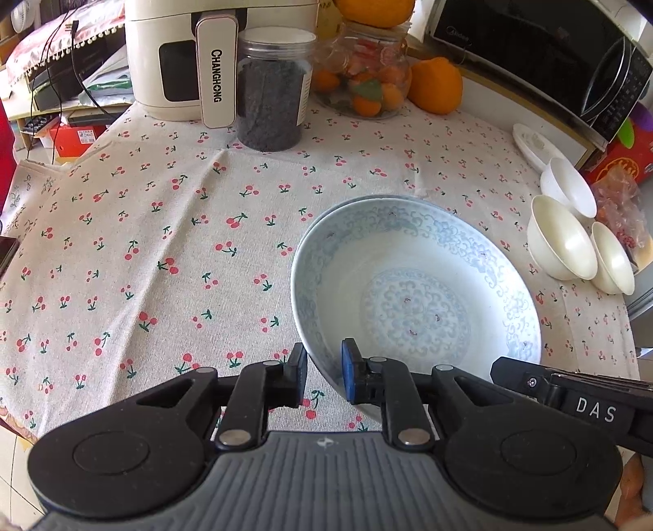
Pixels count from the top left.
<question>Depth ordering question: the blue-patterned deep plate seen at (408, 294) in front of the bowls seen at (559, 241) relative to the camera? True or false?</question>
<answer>True.</answer>
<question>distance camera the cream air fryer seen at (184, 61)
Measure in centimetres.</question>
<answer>Roughly 23.0 centimetres.</answer>
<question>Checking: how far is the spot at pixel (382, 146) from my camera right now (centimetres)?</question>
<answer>Its depth is about 32.6 centimetres.</answer>
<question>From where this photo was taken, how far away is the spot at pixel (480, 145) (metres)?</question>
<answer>I'd say 0.402 metres.</answer>
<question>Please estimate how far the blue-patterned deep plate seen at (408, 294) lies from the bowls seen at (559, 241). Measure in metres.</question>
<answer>~0.265 metres</answer>
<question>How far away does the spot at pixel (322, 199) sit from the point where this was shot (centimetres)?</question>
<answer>Estimated at 26.6 centimetres.</answer>
